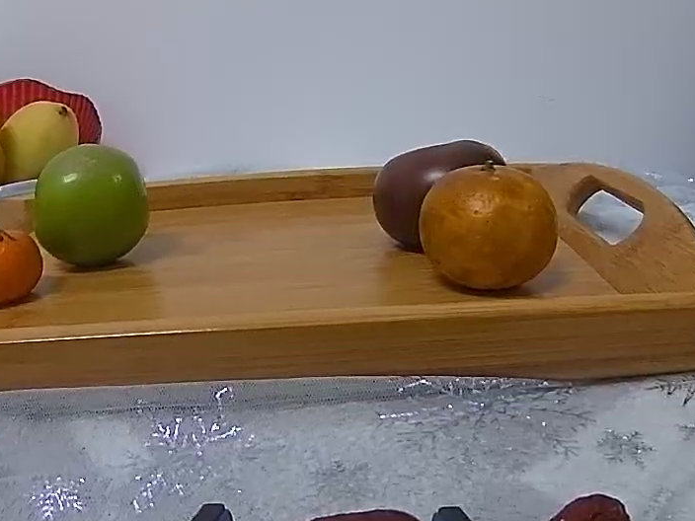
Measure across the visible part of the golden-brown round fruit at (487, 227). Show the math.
True size: about 5.2 cm
Opposite edges: (420, 227), (557, 227)
Size in pixels = 557 - 420 = 137 px
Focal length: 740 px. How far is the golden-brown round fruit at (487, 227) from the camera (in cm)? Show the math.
Depth = focal length * true size / size in pixels = 740 * 5.2 / 137 = 28.1 cm
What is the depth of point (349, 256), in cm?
33.5
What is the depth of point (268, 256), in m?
0.342
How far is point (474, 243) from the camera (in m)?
0.263
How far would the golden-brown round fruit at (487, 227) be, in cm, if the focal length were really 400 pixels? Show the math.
Depth = focal length * true size / size in pixels = 400 * 5.2 / 137 = 15.2 cm
